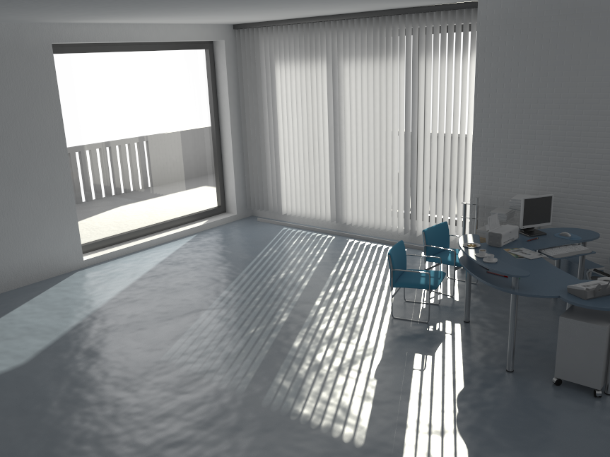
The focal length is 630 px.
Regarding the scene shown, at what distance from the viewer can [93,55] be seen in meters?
8.65

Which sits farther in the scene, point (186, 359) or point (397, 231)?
point (397, 231)

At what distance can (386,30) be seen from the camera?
8.44m

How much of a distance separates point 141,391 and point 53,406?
71cm

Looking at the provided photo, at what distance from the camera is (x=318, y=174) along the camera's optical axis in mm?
9845

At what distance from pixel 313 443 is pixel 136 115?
638 cm

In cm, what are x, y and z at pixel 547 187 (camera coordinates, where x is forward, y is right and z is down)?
(753, 287, -48)

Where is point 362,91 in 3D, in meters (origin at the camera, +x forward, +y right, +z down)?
(8.89, 0.80, -1.93)

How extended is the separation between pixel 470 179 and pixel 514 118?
1.03 meters

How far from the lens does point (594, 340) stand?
4.85 metres

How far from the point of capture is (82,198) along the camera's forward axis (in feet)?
28.9

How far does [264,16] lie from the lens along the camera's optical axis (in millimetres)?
8569

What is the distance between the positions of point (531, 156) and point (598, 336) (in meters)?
3.25

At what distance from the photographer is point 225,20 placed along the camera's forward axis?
29.2 ft

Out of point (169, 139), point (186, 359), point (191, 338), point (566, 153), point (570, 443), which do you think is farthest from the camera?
point (169, 139)

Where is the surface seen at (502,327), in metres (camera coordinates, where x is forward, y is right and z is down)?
(6.25, 1.96, 0.98)

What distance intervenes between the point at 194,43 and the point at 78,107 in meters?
2.30

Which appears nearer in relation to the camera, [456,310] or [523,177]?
[456,310]

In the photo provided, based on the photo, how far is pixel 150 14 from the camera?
720 centimetres

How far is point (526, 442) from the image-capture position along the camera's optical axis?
4.40 metres

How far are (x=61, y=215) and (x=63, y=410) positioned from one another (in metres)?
3.83

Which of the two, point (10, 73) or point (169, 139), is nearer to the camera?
point (10, 73)

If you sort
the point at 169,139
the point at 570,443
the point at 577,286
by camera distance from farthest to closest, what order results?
the point at 169,139 → the point at 577,286 → the point at 570,443
